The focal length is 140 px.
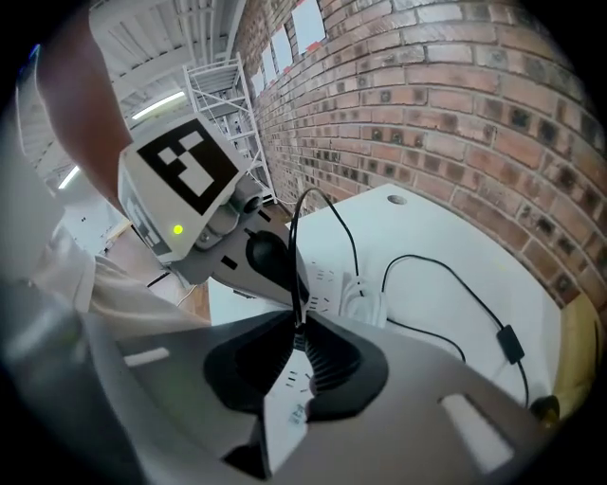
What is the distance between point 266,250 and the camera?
0.139 m

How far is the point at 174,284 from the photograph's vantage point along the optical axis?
141.0 centimetres

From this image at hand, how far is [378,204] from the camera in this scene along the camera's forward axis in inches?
14.02

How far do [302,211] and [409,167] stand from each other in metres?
1.026

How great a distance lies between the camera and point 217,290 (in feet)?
0.746

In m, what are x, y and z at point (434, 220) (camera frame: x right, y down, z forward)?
(0.328, -0.051, 0.278)

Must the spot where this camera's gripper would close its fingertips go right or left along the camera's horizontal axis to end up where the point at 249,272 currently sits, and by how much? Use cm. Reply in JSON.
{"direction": "left", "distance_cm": 3.8}

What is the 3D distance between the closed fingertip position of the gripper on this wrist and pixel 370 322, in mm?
81

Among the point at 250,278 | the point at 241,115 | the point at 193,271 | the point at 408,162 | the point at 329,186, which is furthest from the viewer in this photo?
the point at 241,115

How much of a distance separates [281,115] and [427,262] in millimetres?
1219

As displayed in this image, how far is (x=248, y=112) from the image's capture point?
4.039 feet

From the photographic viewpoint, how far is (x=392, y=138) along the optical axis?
1.157 ft

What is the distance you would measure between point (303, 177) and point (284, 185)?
506 mm

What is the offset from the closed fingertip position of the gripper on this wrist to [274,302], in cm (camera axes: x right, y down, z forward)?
(-2.0, 0.6, 2.2)

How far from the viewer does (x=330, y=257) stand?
25.2cm

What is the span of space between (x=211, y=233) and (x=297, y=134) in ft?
3.252

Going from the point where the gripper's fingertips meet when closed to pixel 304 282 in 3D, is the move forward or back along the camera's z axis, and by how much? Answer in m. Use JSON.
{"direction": "forward", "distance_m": 0.051}

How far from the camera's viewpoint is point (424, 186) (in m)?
0.337

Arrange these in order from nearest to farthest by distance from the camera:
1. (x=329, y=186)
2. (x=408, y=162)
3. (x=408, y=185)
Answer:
(x=408, y=162)
(x=408, y=185)
(x=329, y=186)

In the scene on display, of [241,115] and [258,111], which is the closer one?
[258,111]

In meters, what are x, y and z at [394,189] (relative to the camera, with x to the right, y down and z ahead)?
(0.299, -0.166, 0.407)

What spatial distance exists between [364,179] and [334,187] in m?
0.226

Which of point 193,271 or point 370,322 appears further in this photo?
point 370,322

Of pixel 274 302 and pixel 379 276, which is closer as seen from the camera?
pixel 274 302

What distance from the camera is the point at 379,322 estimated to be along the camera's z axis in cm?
11.6

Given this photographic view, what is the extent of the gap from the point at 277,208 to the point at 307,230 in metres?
1.725

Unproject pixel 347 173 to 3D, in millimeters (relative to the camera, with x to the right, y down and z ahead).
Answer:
(208, -310, 611)
